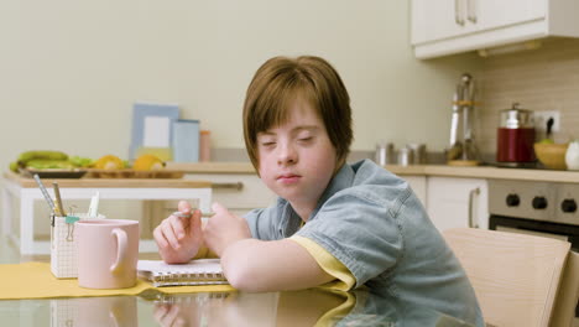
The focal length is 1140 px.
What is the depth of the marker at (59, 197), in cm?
191.3
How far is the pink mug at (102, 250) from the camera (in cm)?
179.3
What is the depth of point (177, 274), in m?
1.90
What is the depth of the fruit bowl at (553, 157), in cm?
443.6
